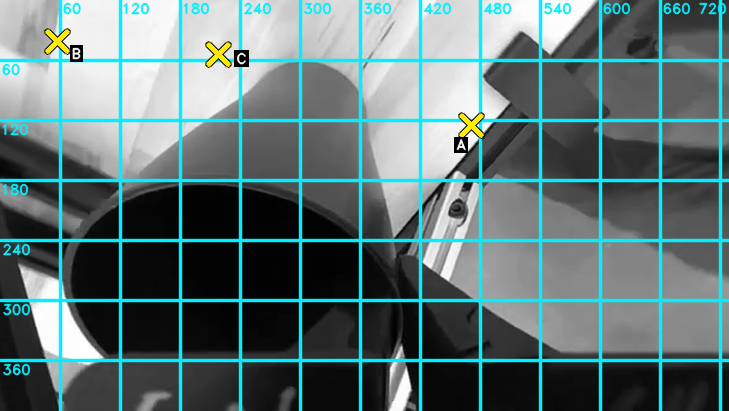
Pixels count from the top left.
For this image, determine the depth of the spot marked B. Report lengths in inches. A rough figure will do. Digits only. 7
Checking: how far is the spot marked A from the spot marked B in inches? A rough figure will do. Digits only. 8
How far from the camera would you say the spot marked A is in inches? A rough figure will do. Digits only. 8
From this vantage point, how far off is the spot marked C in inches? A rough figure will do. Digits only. 7
